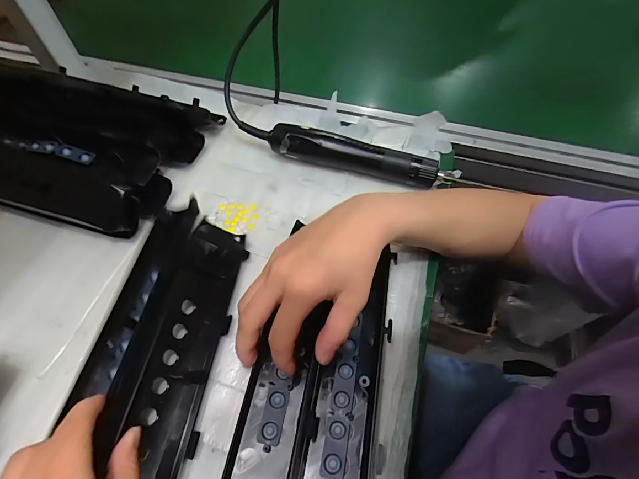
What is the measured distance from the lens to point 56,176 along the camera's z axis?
374mm

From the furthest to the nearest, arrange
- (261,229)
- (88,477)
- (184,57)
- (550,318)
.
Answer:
(184,57)
(550,318)
(261,229)
(88,477)

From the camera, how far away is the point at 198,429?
26.8cm

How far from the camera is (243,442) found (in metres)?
0.258

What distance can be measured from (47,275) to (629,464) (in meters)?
0.488

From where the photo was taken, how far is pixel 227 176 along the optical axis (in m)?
0.408

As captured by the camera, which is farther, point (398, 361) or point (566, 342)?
point (566, 342)

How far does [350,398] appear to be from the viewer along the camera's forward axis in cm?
27.6

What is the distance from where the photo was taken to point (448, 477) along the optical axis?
0.370 meters

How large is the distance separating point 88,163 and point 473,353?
1111 millimetres

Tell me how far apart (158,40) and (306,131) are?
3.761 ft

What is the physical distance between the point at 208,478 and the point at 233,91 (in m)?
0.476

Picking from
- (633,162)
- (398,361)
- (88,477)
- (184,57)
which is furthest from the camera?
(184,57)

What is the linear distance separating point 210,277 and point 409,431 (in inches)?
8.49

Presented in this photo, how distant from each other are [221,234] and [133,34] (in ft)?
4.123

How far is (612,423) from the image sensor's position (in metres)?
0.213

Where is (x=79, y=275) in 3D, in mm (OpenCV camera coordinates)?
(-240, 36, 343)

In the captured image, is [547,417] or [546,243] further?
[546,243]

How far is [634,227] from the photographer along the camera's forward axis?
25.7cm

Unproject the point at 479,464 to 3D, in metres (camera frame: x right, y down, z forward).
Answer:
(0.164, 0.231, 0.351)

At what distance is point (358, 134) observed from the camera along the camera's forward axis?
44.9 centimetres

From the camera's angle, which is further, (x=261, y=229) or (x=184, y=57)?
(x=184, y=57)

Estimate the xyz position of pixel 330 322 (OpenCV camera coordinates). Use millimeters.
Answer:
(8, 62, 255)
